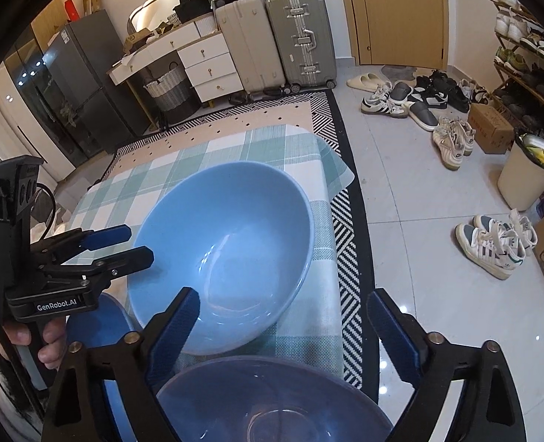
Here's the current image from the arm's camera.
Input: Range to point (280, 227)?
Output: 23.3 cm
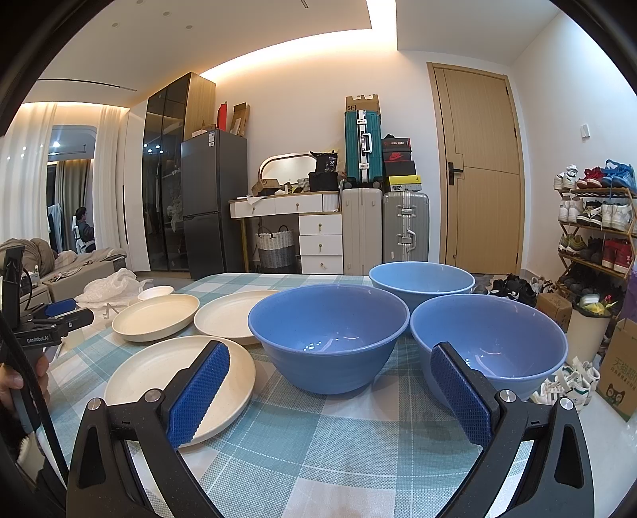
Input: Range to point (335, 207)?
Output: 200.5 cm
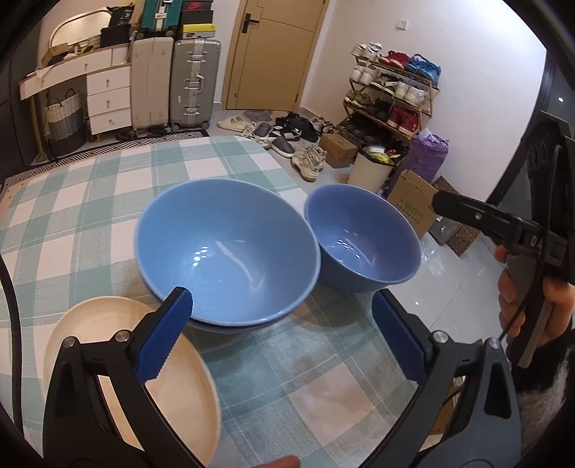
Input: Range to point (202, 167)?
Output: 50.8 cm
